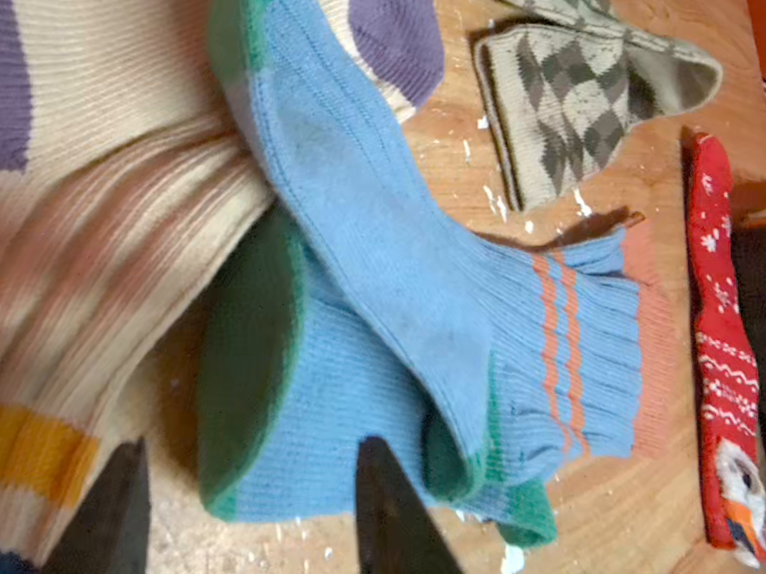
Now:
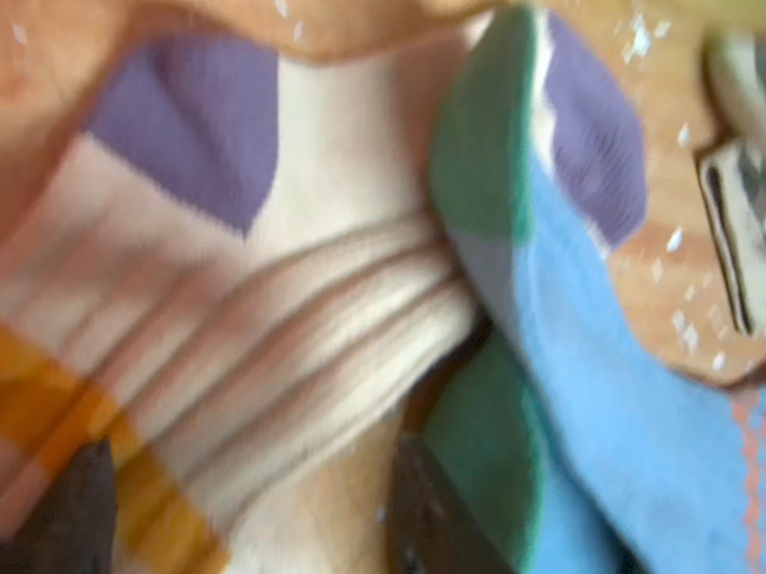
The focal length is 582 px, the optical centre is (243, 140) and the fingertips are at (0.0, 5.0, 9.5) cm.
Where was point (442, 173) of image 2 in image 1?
[210, 41]
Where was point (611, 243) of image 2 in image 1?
[412, 107]
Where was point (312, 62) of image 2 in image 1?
out of view
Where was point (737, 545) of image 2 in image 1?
[534, 375]
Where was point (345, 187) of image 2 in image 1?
[129, 96]
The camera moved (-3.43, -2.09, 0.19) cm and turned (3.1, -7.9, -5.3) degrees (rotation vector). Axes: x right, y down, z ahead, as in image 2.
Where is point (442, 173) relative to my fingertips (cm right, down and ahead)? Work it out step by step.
Match in image 1: (210, 41)
Lens distortion: small
Corrected for the turn = (210, 41) rotated by (-3.1, 7.9, 5.3) degrees = (298, 74)
Shift in x = 298 - 442 = -144 px
Pixels from centre = 298 - 243 = 55 px
Depth = (focal length * move right - pixels from centre * move ahead) / shift = (582 * (-3.43) - 55 * 0.19) / (-144) = (-1996.26 - 10.45) / (-144) = -2006.71 / (-144) = 13.9 cm
Right of the camera = (x - centre x) * depth / focal length = (442 - 243) * 13.9 / 582 = 4.8 cm
Down from the camera = (y - centre y) * depth / focal length = (173 - 140) * 13.9 / 582 = 0.8 cm
Offset = (right, down, depth) - fingertips = (4.8, 0.8, 13.9) - (0.0, 5.0, 9.5) = (4.8, -4.2, 4.4) cm
Would closing now pinch that exact spot? no
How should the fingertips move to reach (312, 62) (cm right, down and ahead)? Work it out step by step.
Match in image 1: out of view, so can't triangulate
Depth: about 14.6 cm
Right of the camera: about 1.7 cm
Down from the camera: about -1.8 cm
Offset = (right, down, depth) - fingertips = (1.7, -1.8, 14.6) - (0.0, 5.0, 9.5) = (1.7, -6.8, 5.1) cm
Would closing now pinch that exact spot? no
